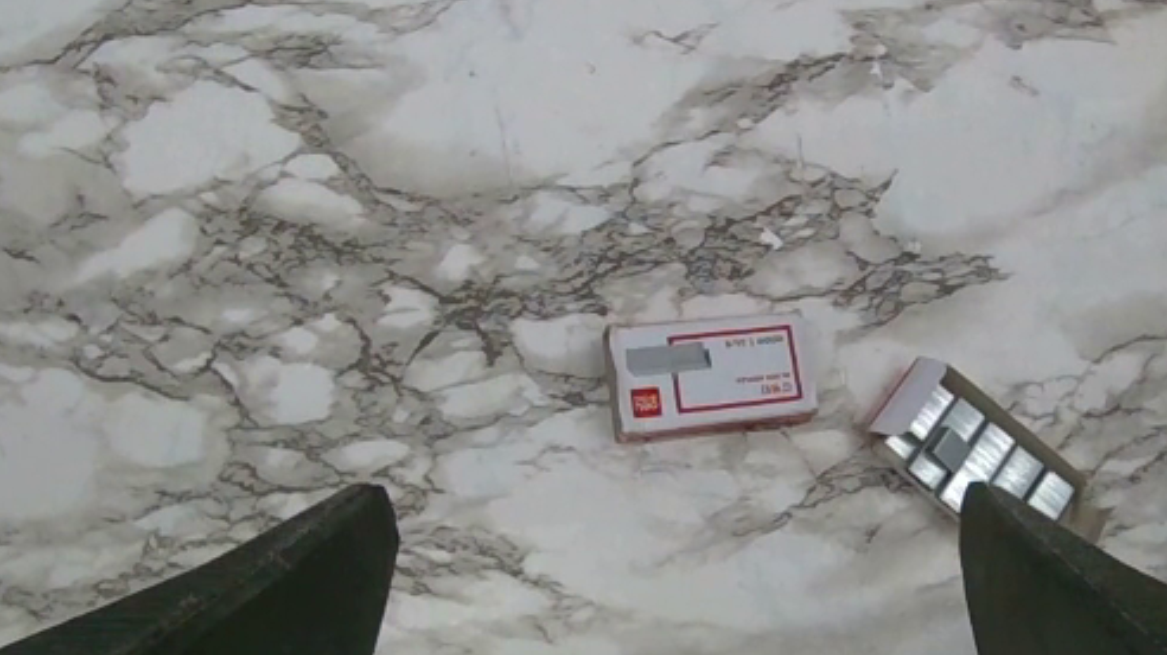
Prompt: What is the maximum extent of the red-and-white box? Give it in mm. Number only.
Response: 68

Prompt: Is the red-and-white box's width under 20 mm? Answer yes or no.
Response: No.

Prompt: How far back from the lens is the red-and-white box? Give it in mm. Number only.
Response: 346

